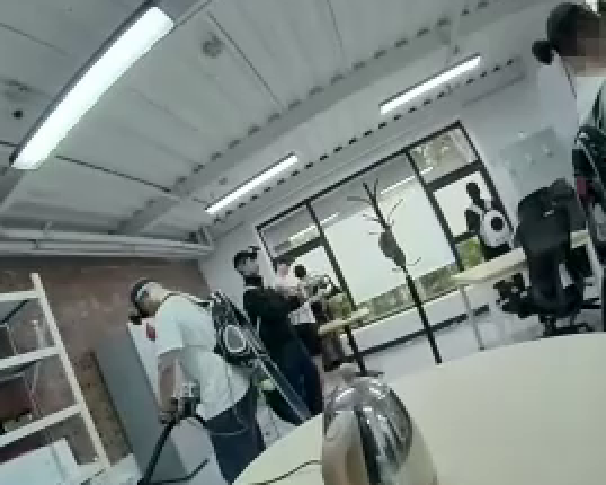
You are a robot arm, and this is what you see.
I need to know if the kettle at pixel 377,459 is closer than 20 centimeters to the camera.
No
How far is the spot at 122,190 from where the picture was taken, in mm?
I'd say 3404 millimeters.
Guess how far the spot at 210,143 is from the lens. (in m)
It's roughly 3.563 meters from the lens.
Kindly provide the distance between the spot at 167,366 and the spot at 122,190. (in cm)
approx 260.3 centimeters
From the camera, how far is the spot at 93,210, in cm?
339.3 centimeters from the camera.
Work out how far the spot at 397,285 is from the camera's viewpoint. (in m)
I'd estimate 5.662 meters.
